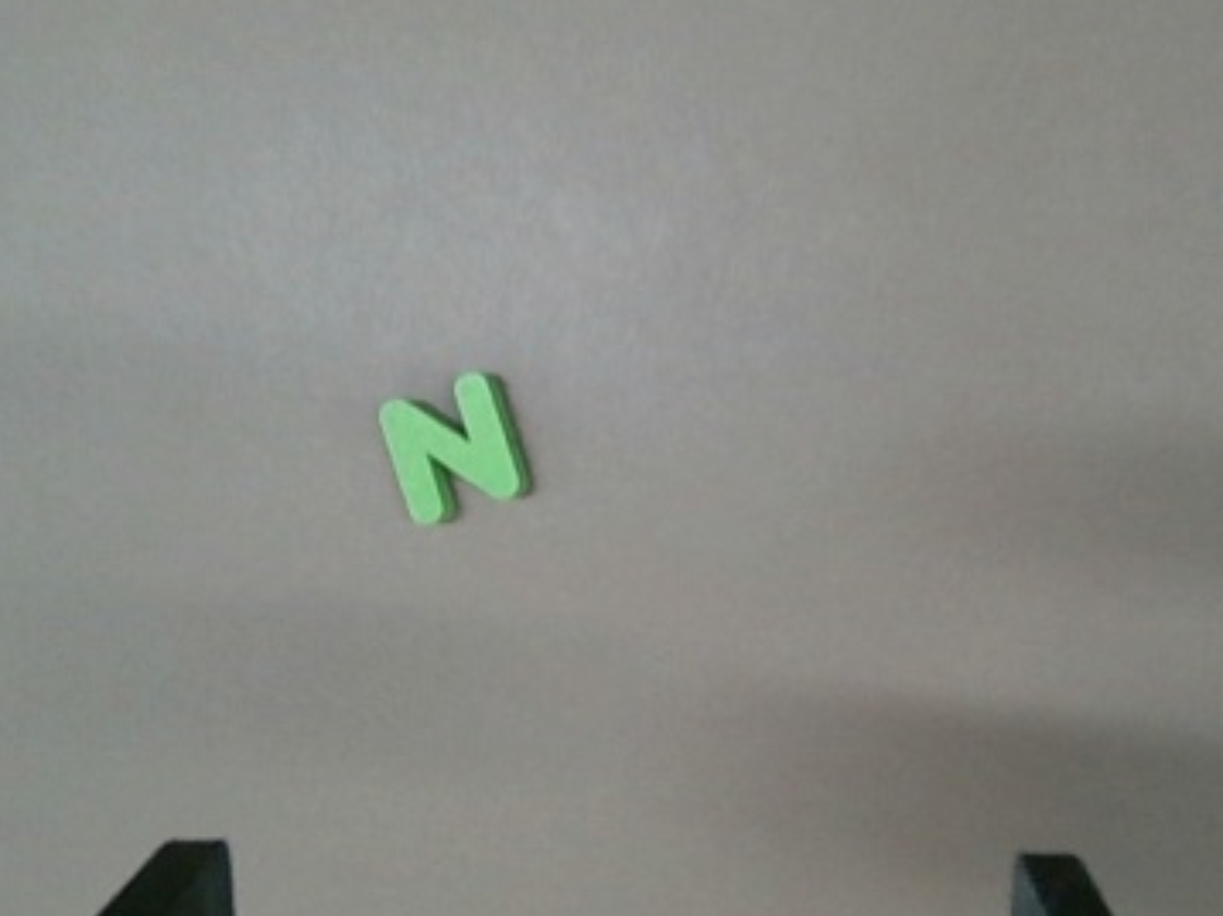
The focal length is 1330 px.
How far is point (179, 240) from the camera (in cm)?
33.7
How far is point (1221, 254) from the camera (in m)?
0.297
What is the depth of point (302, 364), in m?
0.333
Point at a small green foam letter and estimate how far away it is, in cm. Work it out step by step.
Pixel: (428, 449)
Edges: (394, 468), (513, 428)
Apparent size = √((513 − 394)² + (468 − 428)²) = 126 px
Real size ≈ 3.2 cm
Distance = focal length × real size / apparent size = 1330 × 3.2 / 126 = 33.8 cm
